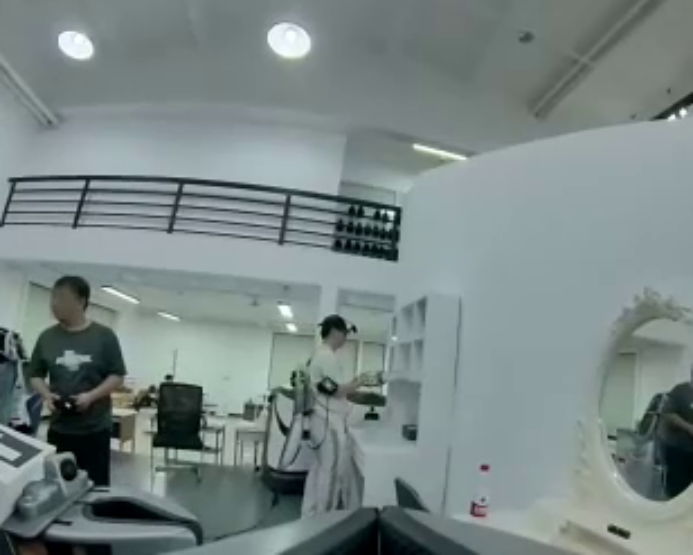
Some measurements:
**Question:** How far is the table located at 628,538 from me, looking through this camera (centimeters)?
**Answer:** 58.5cm

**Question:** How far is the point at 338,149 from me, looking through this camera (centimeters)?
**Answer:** 523.1cm

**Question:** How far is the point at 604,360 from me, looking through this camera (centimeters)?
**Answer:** 95.7cm

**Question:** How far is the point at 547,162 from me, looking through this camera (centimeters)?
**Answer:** 157.5cm

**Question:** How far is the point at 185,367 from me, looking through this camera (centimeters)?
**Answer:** 555.8cm

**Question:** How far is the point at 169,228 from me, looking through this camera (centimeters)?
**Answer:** 444.4cm

